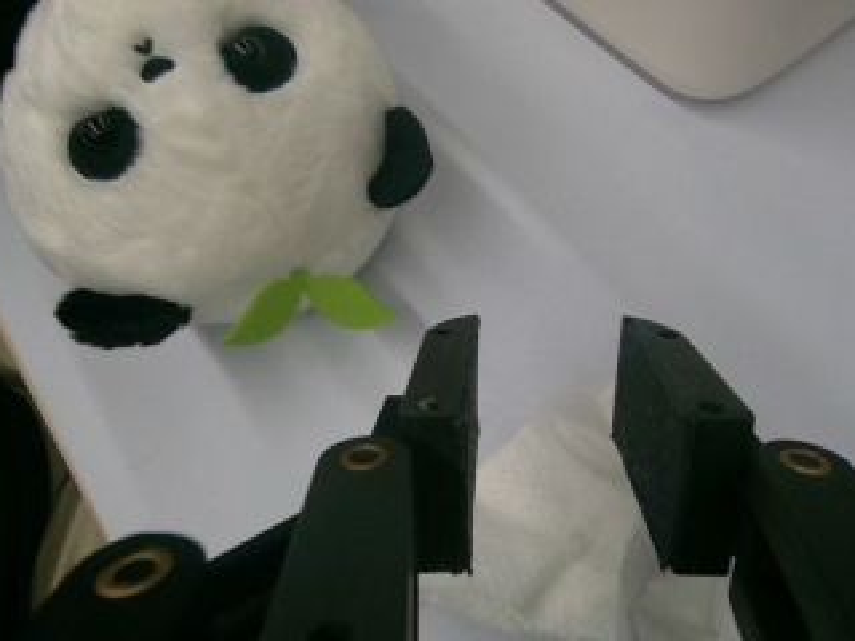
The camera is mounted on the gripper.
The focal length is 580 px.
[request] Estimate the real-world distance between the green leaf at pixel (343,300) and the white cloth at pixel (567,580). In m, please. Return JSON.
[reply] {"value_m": 0.121}
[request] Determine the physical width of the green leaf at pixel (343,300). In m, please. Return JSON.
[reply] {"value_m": 0.023}
